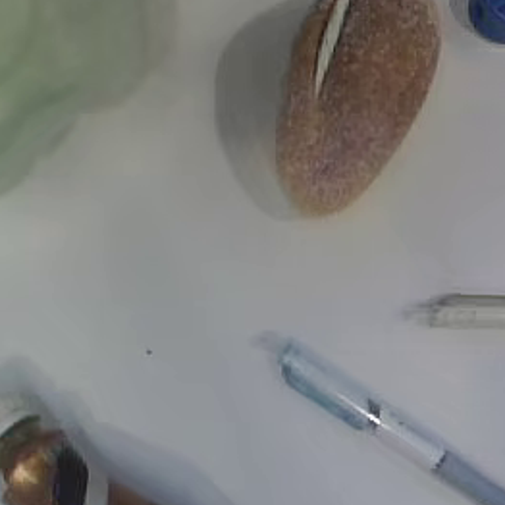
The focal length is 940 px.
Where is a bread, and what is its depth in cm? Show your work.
Position in the image: (365, 49)
Opposite edges: (286, 77), (419, 108)
Span in pixels = √((419 - 286)² + (108 - 77)²) = 137 px
Actual span ≈ 5.7 cm
Distance = focal length × actual span / span in pixels = 940 × 5.7 / 137 = 39.1 cm
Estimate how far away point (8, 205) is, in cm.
43.2
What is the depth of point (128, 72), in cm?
44.4
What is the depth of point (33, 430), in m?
0.384
